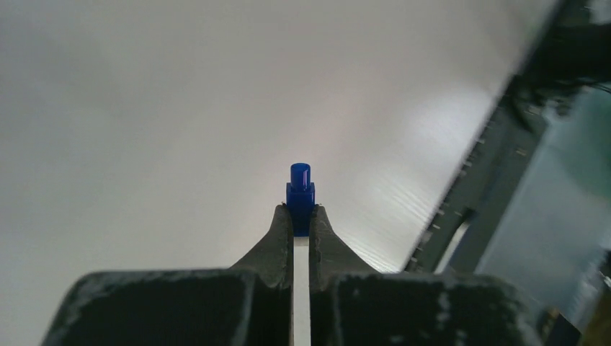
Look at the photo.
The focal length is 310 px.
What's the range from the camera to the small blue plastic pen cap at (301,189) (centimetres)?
13.5 cm.
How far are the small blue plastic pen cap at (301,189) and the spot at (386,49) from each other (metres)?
0.202 m.
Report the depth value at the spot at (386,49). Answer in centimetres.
28.0 cm.
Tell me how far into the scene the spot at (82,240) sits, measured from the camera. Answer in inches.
7.6 in.
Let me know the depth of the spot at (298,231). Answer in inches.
4.2 in.
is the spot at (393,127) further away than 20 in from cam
No.
